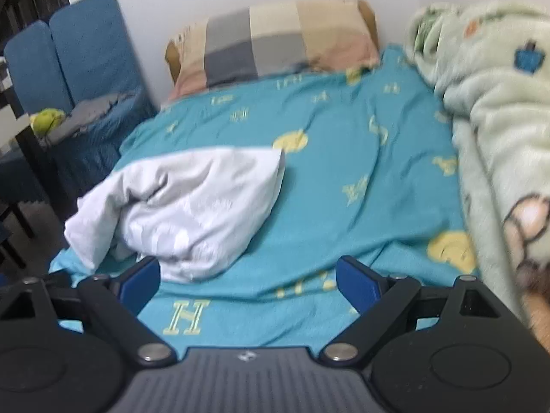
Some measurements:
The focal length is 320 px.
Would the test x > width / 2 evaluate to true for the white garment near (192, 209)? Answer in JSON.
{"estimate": "no"}
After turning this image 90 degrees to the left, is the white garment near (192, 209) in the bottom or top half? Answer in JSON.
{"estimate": "bottom"}
